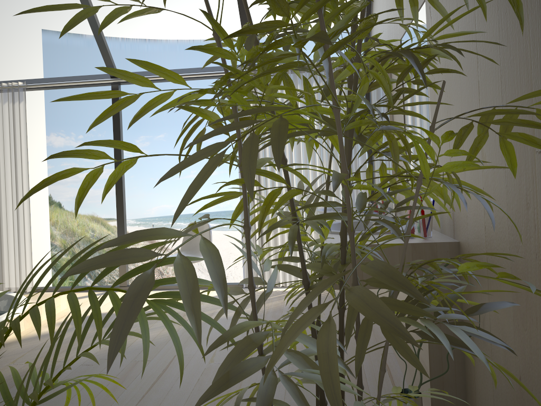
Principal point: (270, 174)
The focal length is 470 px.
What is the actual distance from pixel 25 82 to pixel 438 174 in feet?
16.2

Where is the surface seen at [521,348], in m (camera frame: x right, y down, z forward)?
(0.68, 0.47, 1.27)

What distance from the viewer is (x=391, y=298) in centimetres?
62

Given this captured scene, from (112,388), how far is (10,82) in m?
3.62

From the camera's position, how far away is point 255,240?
4365 millimetres

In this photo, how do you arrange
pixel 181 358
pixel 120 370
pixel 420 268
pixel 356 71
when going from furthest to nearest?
pixel 120 370 > pixel 420 268 > pixel 181 358 > pixel 356 71

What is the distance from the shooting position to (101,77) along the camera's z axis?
465cm

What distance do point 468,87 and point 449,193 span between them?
1.56ft

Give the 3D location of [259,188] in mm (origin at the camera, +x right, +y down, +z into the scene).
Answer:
(-106, 126, 4368)

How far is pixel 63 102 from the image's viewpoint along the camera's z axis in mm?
13519

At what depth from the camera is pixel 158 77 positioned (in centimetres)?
446

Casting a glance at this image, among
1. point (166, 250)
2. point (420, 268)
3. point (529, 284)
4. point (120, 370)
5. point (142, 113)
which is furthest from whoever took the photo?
point (166, 250)

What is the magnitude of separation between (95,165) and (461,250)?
44.4ft

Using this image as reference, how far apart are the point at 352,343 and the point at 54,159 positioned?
12459 millimetres

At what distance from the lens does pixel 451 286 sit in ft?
5.91

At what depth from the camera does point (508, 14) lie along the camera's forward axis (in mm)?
1263

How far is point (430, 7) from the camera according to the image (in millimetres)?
2078

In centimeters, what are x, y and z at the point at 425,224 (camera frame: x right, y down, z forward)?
(63, 21, 192)

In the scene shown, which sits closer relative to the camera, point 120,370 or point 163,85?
point 120,370

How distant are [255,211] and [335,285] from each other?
97cm

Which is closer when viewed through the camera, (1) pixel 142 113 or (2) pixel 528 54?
(1) pixel 142 113

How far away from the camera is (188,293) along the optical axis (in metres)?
0.49

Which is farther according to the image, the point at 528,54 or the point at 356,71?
the point at 528,54
